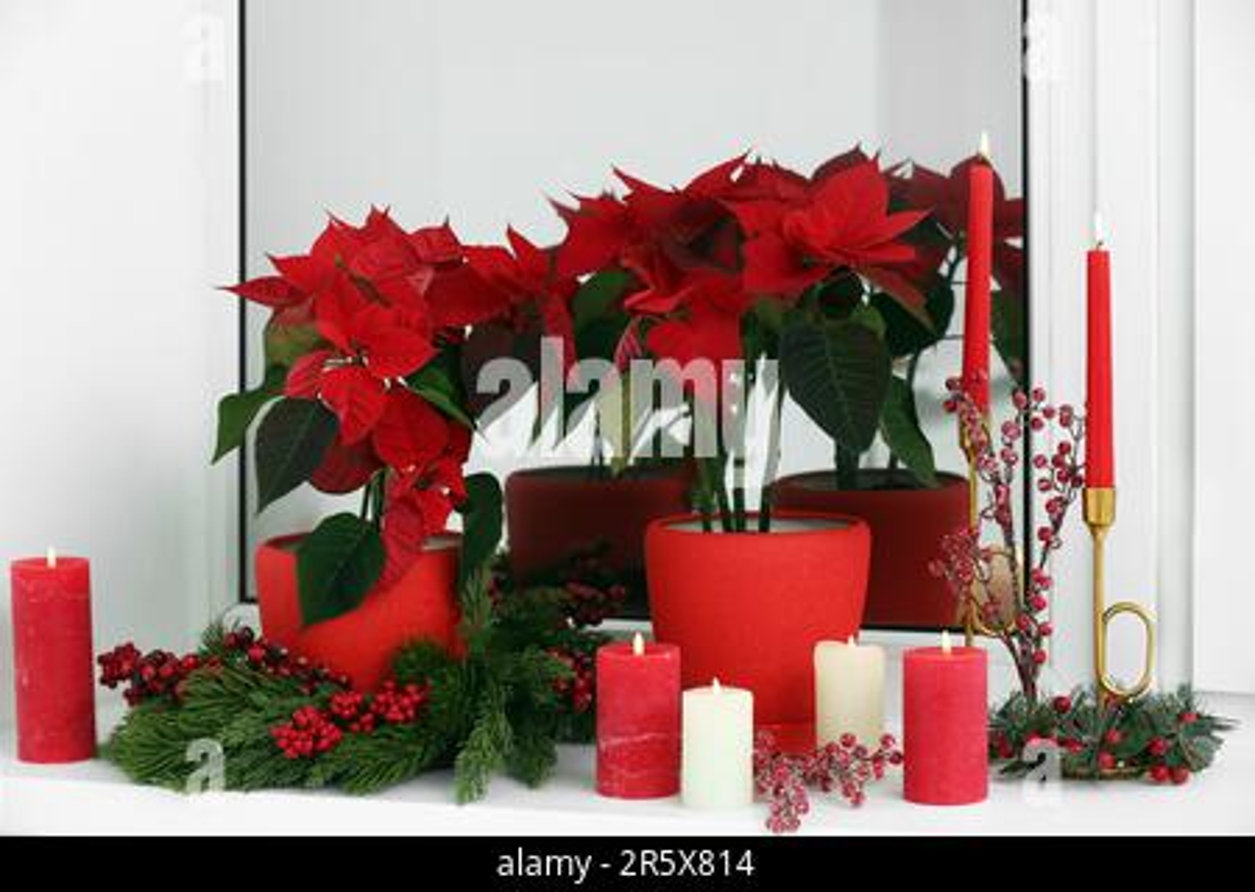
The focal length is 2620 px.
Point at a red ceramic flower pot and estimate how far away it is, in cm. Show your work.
Pixel: (757, 603)
Endpoints: (651, 606), (863, 600)
Size in the image = sqrt((863 - 651)^2 + (606 - 600)^2) = 212 px
Physical size ≈ 15.2 cm
Depth = focal length * physical size / size in the image = 2620 * 15.2 / 212 = 187.8 cm
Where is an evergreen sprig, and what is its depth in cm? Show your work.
Pixel: (450, 728)
Endpoints: (104, 751), (601, 639)
Size in the image = sqrt((601 - 104)^2 + (751 - 639)^2) = 509 px
Physical size ≈ 36.0 cm
Depth = focal length * physical size / size in the image = 2620 * 36.0 / 509 = 185.3 cm
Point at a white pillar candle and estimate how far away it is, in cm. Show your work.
Pixel: (718, 748)
Endpoints: (715, 806), (718, 681)
Size in the image = sqrt((718 - 715)^2 + (806 - 681)^2) = 125 px
Physical size ≈ 8.4 cm
Depth = focal length * physical size / size in the image = 2620 * 8.4 / 125 = 176.1 cm
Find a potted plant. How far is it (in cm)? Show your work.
Pixel: (748, 316)
Endpoints: (743, 160), (765, 723)
Size in the image = sqrt((765 - 743)^2 + (723 - 160)^2) = 563 px
Physical size ≈ 40.3 cm
Depth = focal length * physical size / size in the image = 2620 * 40.3 / 563 = 187.5 cm
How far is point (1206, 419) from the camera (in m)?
1.983
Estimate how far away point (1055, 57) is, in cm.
202.8
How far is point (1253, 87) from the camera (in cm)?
195.9
